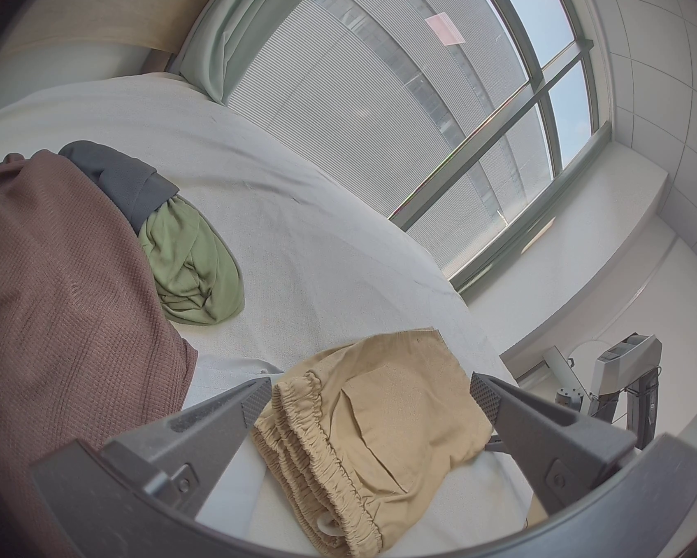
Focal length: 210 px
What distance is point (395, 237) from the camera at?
Around 1086 mm.
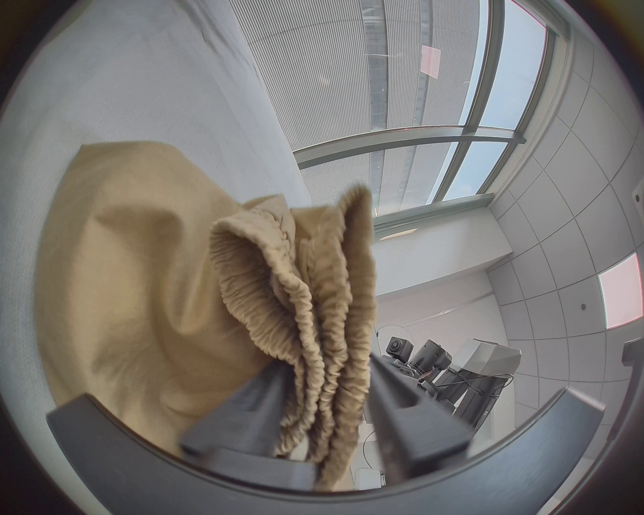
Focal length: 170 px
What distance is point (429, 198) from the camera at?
Around 1921 mm.
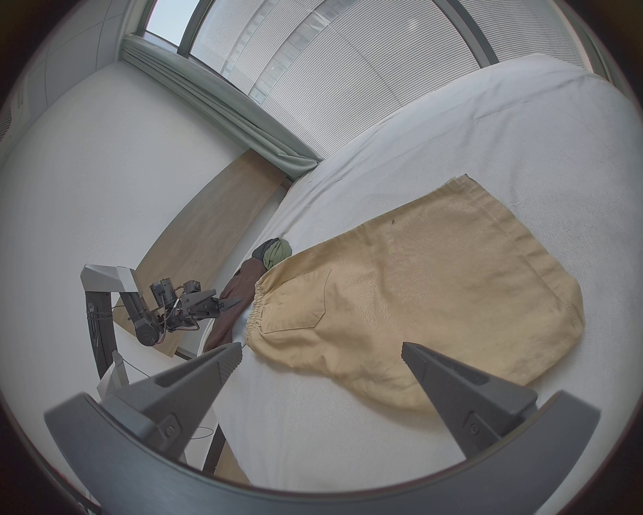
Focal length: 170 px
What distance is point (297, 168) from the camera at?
Around 1205 mm.
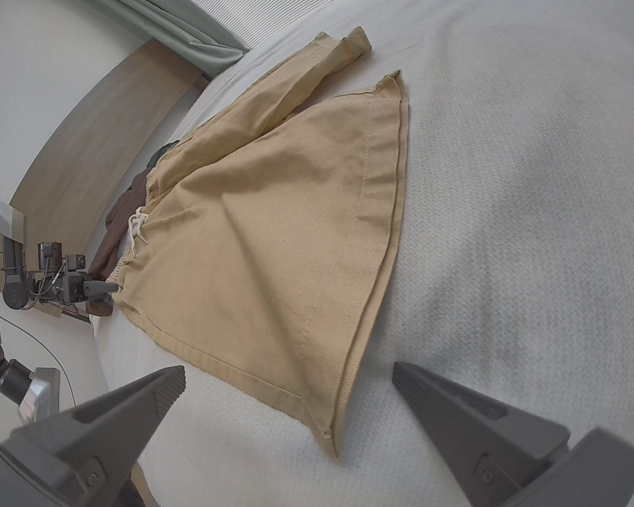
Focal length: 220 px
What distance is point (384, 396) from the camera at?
Around 74 mm.
